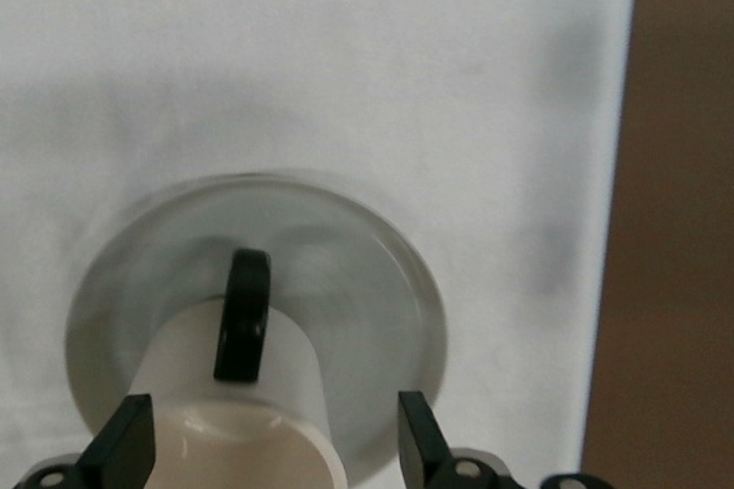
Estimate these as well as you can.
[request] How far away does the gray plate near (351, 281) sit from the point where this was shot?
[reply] approximately 10.0 inches
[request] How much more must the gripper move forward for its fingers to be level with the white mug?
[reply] approximately 1.2 inches
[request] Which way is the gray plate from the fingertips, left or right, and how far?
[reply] right 1.2 inches
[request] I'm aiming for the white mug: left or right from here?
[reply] left
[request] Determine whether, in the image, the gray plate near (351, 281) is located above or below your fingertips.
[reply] above
